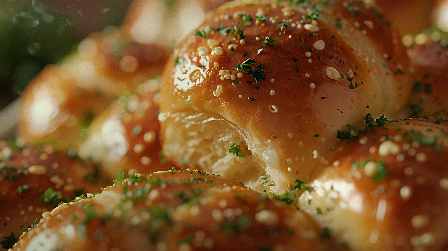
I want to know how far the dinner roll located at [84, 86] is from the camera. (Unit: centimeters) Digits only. 18.6
